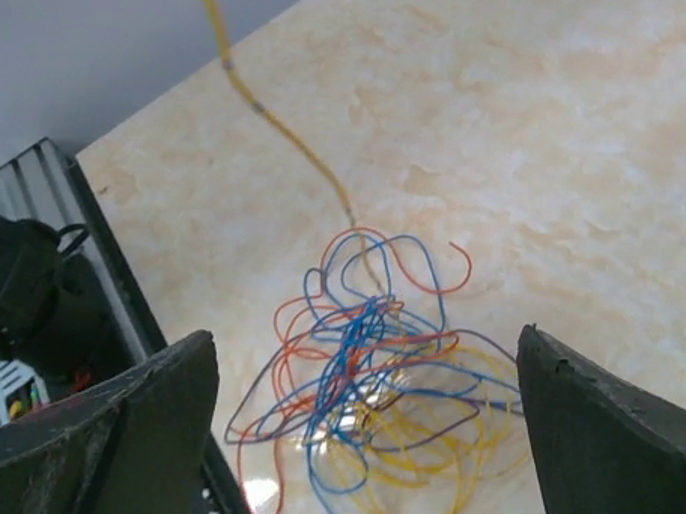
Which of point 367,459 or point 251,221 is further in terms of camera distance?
point 251,221

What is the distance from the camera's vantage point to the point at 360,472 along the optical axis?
0.374m

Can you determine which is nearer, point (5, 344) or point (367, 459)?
point (367, 459)

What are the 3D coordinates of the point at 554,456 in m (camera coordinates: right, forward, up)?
(0.044, 0.118, -0.041)

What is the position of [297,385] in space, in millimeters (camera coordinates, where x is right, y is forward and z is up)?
(-32, 423, -92)

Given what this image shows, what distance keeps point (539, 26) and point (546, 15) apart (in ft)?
0.051

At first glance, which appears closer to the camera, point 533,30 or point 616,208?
point 616,208

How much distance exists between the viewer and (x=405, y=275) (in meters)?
0.441

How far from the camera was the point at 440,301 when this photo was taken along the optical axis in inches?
16.54

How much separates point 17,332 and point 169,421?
1.112 ft

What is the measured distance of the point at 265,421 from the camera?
16.37 inches

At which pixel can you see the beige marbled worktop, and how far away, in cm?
(625, 123), 44.8 cm

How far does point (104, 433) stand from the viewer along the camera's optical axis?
89 mm

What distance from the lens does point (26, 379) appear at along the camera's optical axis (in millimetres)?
508

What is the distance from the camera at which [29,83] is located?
655 millimetres

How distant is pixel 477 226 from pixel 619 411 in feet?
1.182

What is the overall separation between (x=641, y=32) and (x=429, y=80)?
0.617 ft

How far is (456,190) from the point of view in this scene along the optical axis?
0.469 m
